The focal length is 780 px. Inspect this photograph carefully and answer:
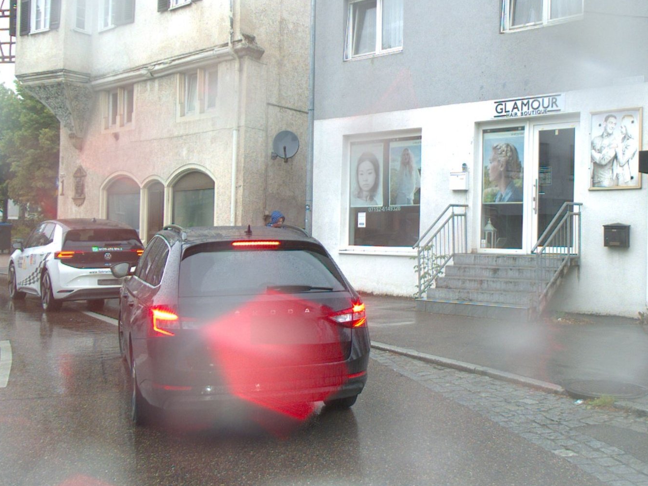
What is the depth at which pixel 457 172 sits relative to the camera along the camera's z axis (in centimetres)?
1472

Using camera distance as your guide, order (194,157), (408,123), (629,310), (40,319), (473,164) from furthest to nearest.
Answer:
1. (194,157)
2. (408,123)
3. (473,164)
4. (40,319)
5. (629,310)

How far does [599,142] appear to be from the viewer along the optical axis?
42.0ft

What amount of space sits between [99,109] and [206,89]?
5328 mm

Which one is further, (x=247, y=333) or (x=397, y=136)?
(x=397, y=136)

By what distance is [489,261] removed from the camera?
13650mm

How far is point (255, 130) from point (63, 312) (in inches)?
298

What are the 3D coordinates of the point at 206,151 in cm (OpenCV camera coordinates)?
(-302, -225, 2045)

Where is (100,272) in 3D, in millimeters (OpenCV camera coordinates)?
(-3764, 470, 13461)

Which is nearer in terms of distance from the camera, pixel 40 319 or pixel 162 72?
pixel 40 319

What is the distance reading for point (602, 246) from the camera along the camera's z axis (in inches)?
504

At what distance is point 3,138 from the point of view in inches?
1681

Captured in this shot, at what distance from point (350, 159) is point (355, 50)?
2.27 meters

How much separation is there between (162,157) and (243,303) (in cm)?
1721

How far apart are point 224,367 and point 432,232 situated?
10274mm

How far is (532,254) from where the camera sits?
1345 cm

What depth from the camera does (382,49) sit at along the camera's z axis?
16.4 meters

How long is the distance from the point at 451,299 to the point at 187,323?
835cm

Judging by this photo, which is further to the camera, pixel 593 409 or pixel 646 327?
pixel 646 327

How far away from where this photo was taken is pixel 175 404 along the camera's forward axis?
5266 millimetres

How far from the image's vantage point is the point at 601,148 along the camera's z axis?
12.8 meters

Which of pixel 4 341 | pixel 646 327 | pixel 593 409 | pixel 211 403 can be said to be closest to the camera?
pixel 211 403

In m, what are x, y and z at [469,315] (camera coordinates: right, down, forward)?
(2.33, 1.11, 12.49)
